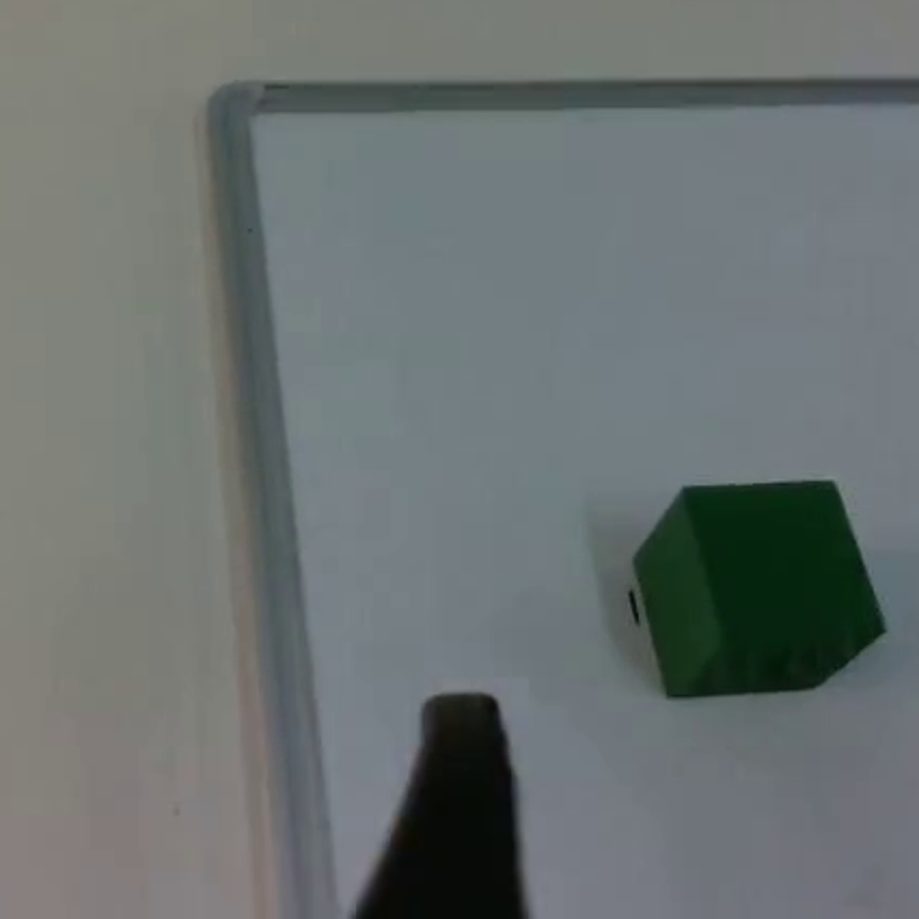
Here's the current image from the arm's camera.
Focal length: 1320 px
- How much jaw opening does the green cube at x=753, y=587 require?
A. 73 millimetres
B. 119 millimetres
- A.
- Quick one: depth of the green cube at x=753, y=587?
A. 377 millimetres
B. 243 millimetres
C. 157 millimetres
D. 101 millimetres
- A.
